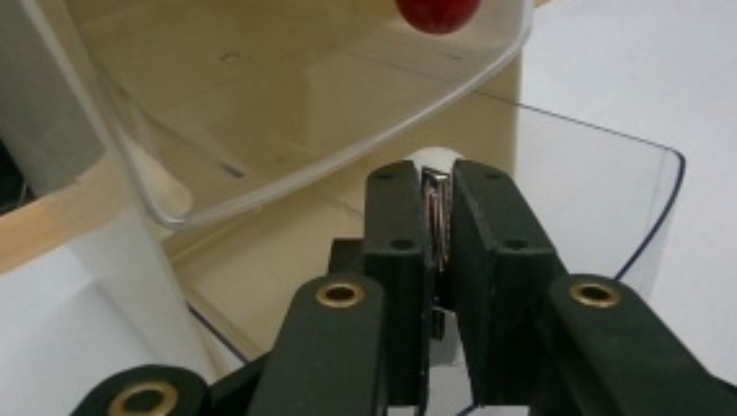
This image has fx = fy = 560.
### Less than 7.2 centimeters between the lens and the surface at (164, 288)? Return a boolean.
false

### Less than 31 centimeters between the lens and the surface at (642, 270)? Return a boolean.
true

### Less than 10 centimeters between the lens and the surface at (655, 306)? Return a boolean.
false

### Less than 7 centimeters between the lens and the surface at (47, 50)? Return a boolean.
false

### Less than 10 centimeters between the lens and the surface at (668, 259)? Return a boolean.
false

### Is the separation between the surface at (252, 321) and the camera under 9.2 centimeters? Return a boolean.
false

### Between the surface at (84, 83) and the surface at (655, 306), what's the distance?
21 centimeters

